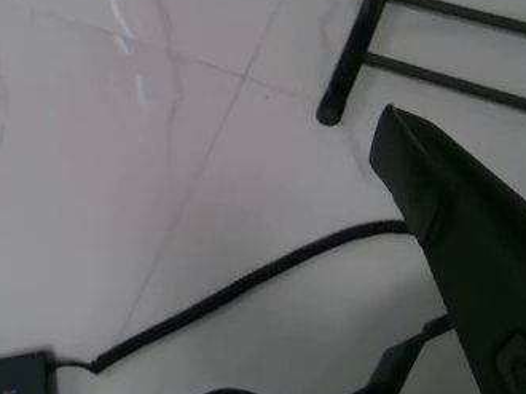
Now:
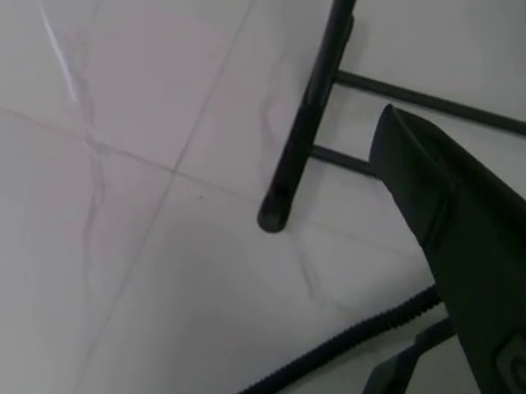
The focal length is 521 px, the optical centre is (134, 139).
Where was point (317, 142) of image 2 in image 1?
[371, 50]
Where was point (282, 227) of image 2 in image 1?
[338, 121]
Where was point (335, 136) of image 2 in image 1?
[387, 45]
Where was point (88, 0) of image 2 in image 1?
out of view
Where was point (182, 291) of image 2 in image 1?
[252, 172]
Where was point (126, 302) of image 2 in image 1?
[204, 181]
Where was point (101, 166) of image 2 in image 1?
[179, 73]
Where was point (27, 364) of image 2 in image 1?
[123, 229]
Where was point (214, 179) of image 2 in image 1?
[279, 83]
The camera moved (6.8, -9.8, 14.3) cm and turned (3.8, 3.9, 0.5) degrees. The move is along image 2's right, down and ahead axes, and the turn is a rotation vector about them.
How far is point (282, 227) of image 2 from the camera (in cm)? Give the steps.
In image 1: (338, 121)
Lens distortion: small
Corrected for the turn = (338, 121) rotated by (-3.8, -3.9, -0.5) degrees = (298, 154)
Disparity in y = 154 - 227 = -73 px
Pixels from centre = 154 - 139 = 15 px
Depth = (focal length · move down - pixels from centre · move ahead) / disparity = (521 · (-9.8) - 15 · 14.3) / (-73) = (-5105.8 - 214.5) / (-73) = -5320.3 / (-73) = 72.9 cm
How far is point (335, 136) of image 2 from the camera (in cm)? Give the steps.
In image 1: (387, 45)
Lens distortion: small
Corrected for the turn = (387, 45) rotated by (-3.8, -3.9, -0.5) degrees = (342, 81)
Disparity in y = 81 - 136 = -55 px
Pixels from centre = 81 - 139 = -58 px
Depth = (focal length · move down - pixels from centre · move ahead) / disparity = (521 · (-9.8) - (-58) · 14.3) / (-55) = (-5105.8 - (-829.4)) / (-55) = -4276.4 / (-55) = 77.8 cm
